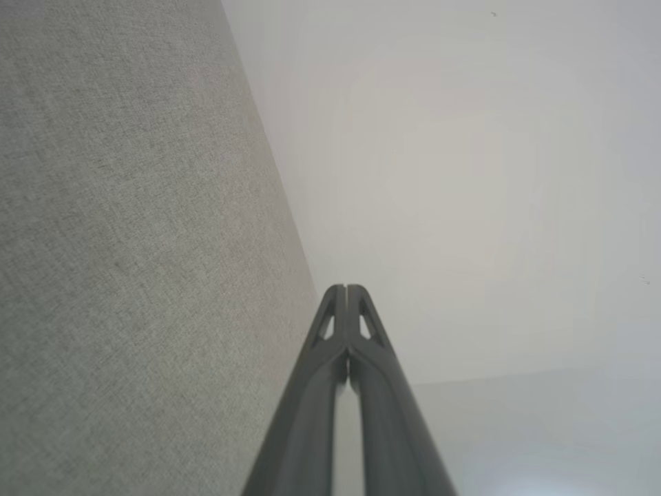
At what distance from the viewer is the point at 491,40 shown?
499 millimetres

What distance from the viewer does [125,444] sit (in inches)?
6.79

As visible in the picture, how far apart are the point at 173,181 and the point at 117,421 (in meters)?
0.145

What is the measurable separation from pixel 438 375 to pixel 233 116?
760mm

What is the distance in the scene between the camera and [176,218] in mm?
230

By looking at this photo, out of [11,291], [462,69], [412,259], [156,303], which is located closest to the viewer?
[11,291]

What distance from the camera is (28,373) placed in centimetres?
13.9

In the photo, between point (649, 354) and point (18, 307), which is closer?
point (18, 307)

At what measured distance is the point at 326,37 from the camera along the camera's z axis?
0.550m

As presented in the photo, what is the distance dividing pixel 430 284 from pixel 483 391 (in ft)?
1.124

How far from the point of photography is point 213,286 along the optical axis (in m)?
0.253

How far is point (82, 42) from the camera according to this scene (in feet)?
0.603

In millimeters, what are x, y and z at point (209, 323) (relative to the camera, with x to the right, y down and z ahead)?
(-84, 52, 242)

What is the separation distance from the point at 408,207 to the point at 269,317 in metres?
0.415

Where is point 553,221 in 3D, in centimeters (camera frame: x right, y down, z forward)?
(41.6, -4.9, 60.4)

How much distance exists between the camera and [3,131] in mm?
141

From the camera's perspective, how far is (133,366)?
18.2 centimetres

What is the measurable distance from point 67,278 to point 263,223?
206 mm

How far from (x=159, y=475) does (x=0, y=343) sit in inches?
4.28

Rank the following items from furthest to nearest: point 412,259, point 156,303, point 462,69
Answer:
1. point 412,259
2. point 462,69
3. point 156,303

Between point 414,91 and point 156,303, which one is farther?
point 414,91

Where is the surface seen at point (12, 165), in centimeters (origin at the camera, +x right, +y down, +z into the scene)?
(-13.3, -3.4, 14.3)
